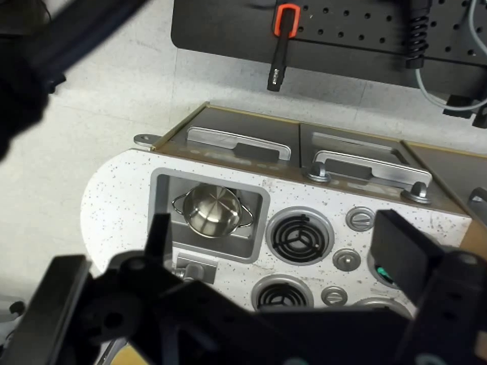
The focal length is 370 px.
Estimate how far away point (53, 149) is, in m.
1.444
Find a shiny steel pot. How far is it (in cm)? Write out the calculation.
Pixel: (212, 210)
Edge pixels: (194, 187), (230, 233)
Span in the image = sqrt((230 - 194)**2 + (233 - 187)**2) = 58 px
Physical span ~ 13.3 cm
Depth = focal length * physical span / span in the image = 370 * 13.3 / 58 = 84.8 cm
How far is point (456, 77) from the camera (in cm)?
47.6
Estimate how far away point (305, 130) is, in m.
1.094
